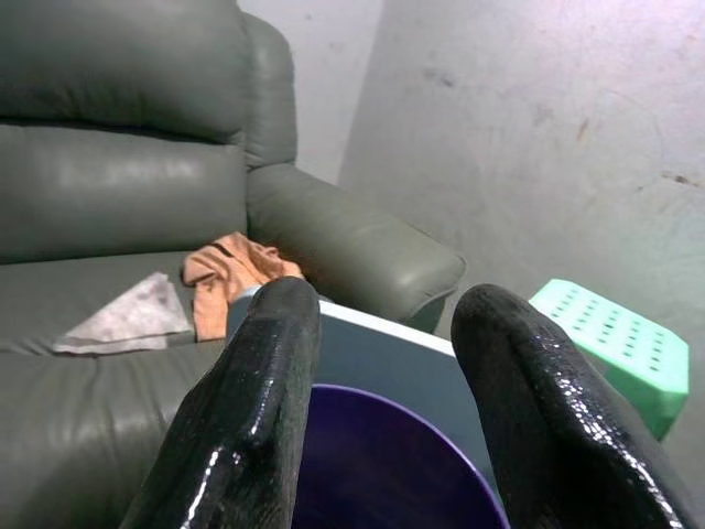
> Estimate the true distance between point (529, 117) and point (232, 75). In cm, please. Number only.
71.0
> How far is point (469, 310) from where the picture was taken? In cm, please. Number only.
9.6
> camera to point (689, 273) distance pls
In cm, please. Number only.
86.4
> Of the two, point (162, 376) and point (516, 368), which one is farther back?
point (162, 376)
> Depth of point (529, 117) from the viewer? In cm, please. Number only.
109.2
